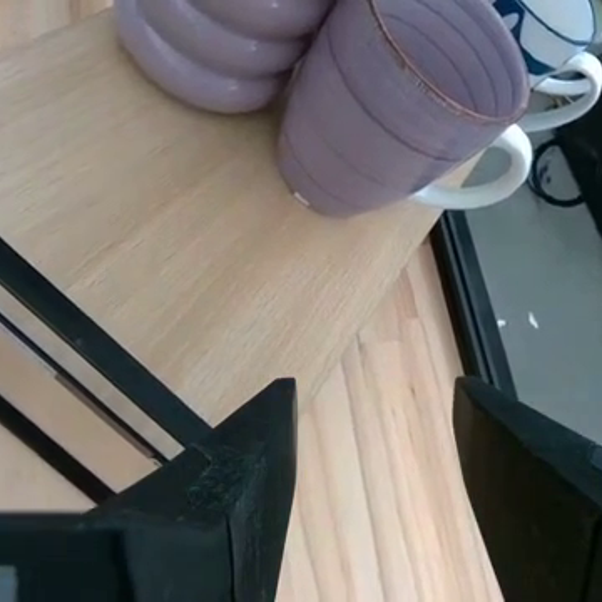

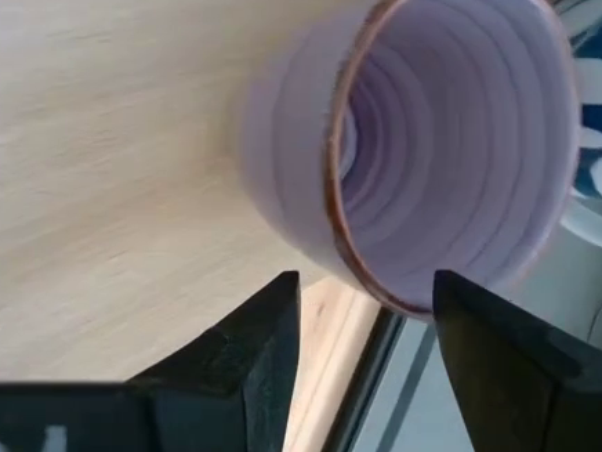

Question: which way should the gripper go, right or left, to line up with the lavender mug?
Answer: Right

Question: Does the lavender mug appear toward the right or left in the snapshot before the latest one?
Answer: Right

